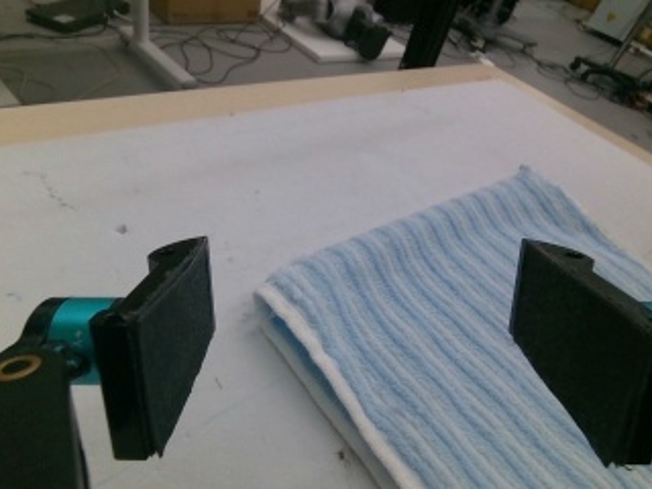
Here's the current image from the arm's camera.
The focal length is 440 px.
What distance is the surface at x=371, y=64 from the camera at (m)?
2.314 meters.
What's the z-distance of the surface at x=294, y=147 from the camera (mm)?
331 millimeters.
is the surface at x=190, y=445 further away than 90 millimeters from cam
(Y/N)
Y.
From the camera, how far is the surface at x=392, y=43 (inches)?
99.2 inches.
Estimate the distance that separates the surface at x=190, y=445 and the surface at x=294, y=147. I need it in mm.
225 millimeters.
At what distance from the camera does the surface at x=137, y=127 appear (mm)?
302 millimeters.
